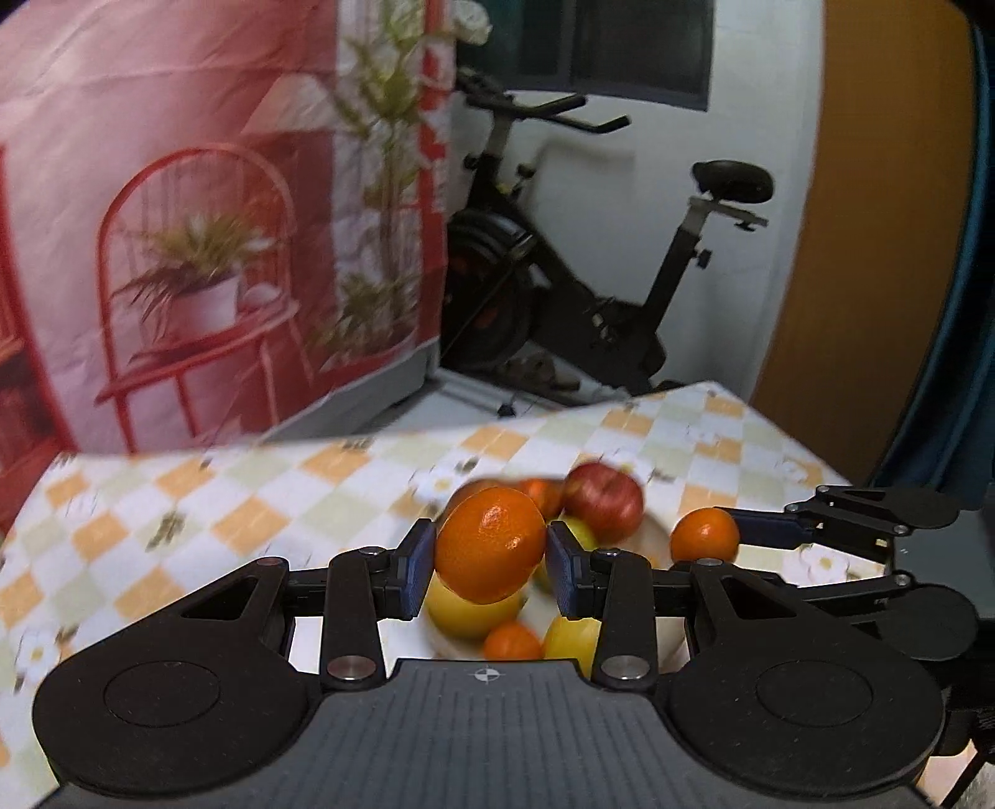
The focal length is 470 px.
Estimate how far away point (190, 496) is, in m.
0.363
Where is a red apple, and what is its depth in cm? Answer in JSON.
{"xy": [604, 498], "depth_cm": 31.9}
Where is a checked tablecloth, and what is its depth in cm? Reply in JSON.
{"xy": [249, 498], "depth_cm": 37.2}
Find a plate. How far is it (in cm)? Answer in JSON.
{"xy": [657, 529], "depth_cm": 33.8}
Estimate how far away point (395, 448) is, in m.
0.454
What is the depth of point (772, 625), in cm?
6.2
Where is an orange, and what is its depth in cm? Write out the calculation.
Position in the image: (492, 545)
Edges: (457, 596), (524, 491)
Apparent size = √((524 - 457)² + (596 - 491)²) = 125 px
Actual size ≈ 4.0 cm
Depth = focal length · actual size / apparent size = 470 · 4.0 / 125 = 15.0 cm
